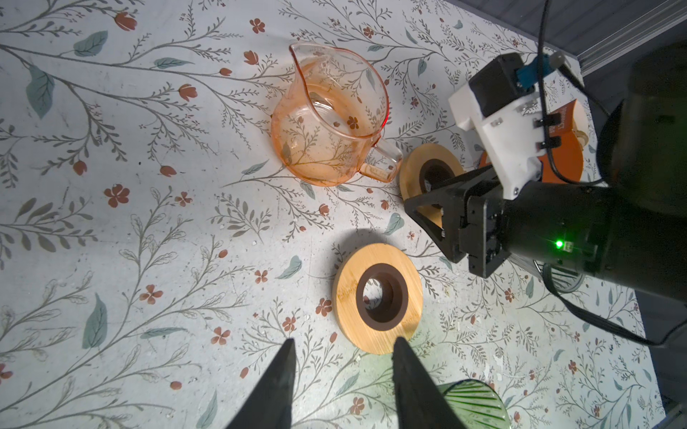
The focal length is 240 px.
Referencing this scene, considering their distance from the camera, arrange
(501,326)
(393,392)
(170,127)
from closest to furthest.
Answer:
(170,127)
(393,392)
(501,326)

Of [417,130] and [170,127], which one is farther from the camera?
[417,130]

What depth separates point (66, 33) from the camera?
0.199 meters

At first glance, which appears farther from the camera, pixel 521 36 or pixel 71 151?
pixel 521 36

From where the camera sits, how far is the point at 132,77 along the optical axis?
0.696 feet

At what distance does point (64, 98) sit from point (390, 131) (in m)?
0.310

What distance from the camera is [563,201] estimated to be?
0.163 meters

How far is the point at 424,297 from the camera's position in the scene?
29.1 centimetres

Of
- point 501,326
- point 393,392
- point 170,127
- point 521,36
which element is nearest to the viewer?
point 170,127

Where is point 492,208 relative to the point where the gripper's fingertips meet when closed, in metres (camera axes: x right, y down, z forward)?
(0.111, -0.055, 0.084)

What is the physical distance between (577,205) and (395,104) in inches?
9.04

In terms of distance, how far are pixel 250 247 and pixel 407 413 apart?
188 millimetres

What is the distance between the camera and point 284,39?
0.906 ft

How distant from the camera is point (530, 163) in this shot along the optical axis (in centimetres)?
18.9

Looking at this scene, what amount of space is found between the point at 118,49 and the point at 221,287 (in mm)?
216

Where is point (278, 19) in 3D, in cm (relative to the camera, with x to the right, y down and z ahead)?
(-7.5, -21.0, 27.7)

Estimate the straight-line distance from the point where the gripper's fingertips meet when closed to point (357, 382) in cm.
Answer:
18.4

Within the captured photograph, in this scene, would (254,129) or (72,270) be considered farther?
(254,129)

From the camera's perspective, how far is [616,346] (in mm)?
427

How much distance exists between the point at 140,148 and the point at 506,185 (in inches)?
11.75

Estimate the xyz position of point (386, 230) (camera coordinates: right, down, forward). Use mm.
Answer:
(51, 17, 286)

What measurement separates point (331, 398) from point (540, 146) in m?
0.270

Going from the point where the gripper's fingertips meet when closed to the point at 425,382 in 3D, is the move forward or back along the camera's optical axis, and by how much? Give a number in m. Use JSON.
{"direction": "back", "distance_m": 0.024}

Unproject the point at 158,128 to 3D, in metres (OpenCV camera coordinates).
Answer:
(-0.164, -0.072, 0.213)

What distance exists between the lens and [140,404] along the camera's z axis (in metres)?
0.179

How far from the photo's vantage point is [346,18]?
1.038 ft

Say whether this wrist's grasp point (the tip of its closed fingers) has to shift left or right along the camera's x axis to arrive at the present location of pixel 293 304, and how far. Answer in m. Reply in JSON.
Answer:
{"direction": "left", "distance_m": 0.048}
